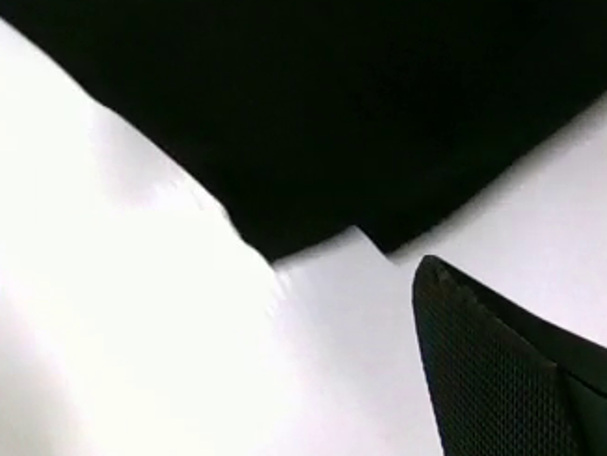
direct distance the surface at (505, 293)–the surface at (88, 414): 0.194 metres.
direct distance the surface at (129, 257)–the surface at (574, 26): 0.175 metres.
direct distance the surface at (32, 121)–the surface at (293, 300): 0.120 metres.
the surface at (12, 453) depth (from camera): 0.361 metres.
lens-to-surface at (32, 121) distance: 0.246 metres.
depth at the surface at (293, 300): 0.292 metres.
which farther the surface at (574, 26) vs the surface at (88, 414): The surface at (88, 414).
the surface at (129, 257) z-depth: 0.282 metres.
